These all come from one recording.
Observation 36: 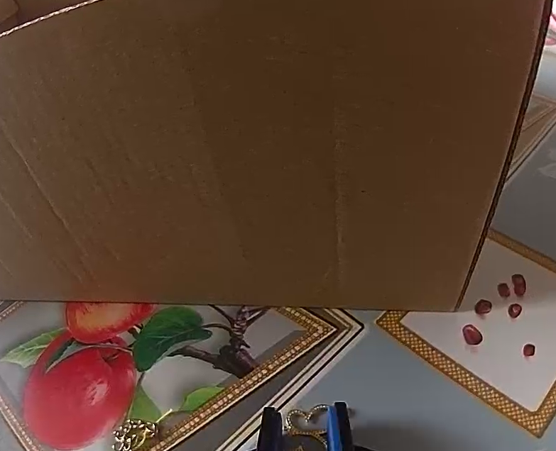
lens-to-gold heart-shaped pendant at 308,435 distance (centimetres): 11.8
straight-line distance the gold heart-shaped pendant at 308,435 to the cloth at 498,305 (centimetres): 8.0
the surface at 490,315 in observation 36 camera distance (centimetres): 13.6
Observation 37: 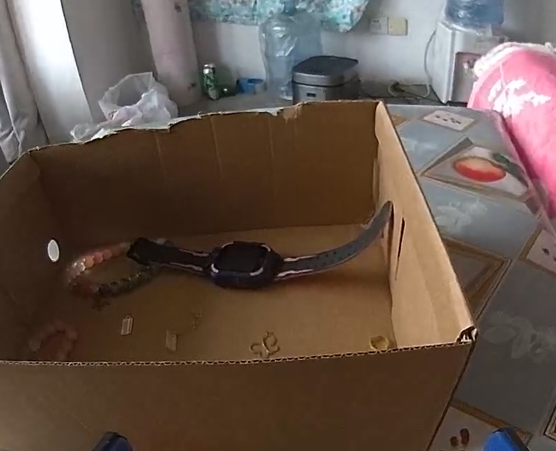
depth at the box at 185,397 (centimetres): 15.7
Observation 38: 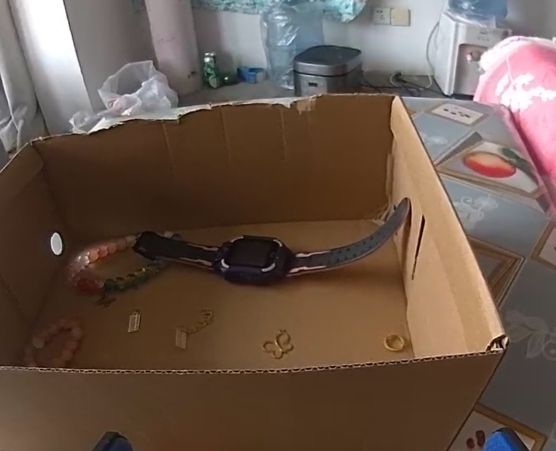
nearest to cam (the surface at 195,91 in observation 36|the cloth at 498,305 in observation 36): surface at 195,91 in observation 36
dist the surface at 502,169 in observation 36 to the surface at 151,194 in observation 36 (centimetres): 8.9
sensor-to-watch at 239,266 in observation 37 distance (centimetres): 32.0
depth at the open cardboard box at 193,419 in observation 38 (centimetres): 16.3
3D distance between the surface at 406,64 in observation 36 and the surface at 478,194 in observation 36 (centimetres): 4.1
